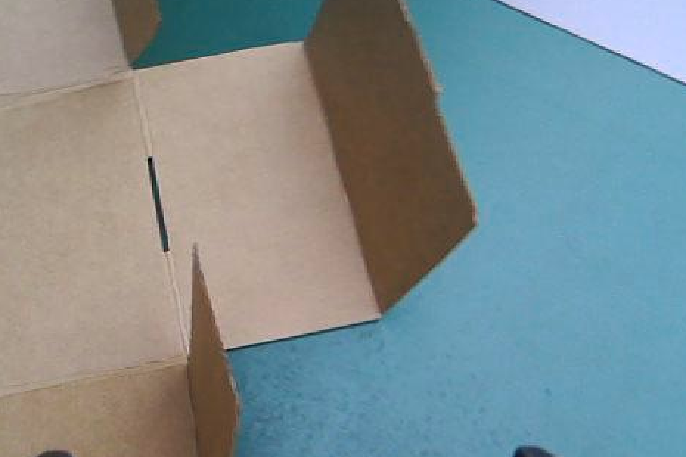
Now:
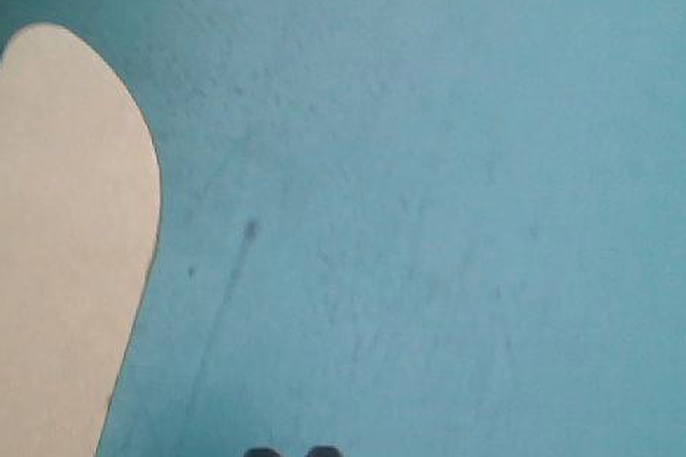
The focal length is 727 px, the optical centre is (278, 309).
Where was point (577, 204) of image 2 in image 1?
out of view
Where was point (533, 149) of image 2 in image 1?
out of view
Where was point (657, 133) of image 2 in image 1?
out of view
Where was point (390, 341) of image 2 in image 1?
out of view
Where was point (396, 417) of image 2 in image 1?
out of view
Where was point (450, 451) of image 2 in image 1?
out of view
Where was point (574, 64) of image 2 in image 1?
out of view
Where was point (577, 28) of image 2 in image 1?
out of view
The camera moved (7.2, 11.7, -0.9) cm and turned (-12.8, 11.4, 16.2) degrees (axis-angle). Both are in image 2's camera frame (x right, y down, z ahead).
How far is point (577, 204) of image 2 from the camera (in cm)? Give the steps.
Match in image 1: out of view, so can't triangulate
Depth by eye ~ 39.9 cm
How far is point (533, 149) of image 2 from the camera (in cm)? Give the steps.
Match in image 1: out of view, so can't triangulate
Depth by eye ~ 40.1 cm
